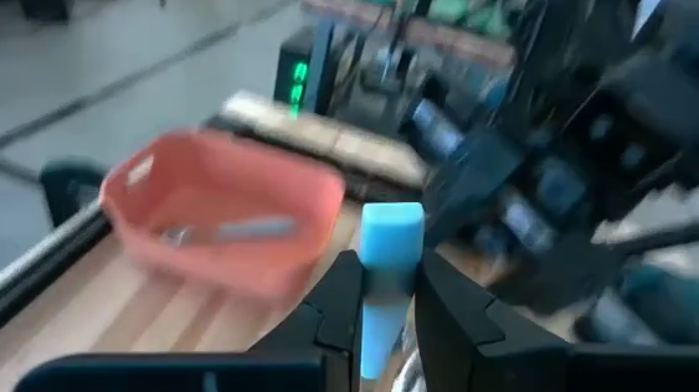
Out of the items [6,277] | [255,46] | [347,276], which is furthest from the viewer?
[255,46]

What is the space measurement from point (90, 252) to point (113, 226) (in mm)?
34

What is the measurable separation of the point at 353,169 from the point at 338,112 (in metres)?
1.73

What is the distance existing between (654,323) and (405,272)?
414 millimetres

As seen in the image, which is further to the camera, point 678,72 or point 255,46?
point 255,46

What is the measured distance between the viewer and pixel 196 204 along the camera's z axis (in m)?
0.45

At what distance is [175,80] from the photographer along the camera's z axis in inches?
97.63

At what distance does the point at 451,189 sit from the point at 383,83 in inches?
96.83

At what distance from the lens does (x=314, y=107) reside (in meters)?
1.76

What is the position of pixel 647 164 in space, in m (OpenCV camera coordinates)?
(0.130, -0.014, 0.174)

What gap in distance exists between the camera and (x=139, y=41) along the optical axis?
2775 millimetres

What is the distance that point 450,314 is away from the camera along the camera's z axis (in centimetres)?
7.0

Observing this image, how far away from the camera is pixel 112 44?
2.65 m

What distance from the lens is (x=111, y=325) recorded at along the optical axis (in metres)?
0.33

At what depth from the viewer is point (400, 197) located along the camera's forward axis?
1.744 ft

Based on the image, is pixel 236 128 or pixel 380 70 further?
pixel 380 70

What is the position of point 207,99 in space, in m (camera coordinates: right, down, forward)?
(-0.836, -0.568, 2.377)
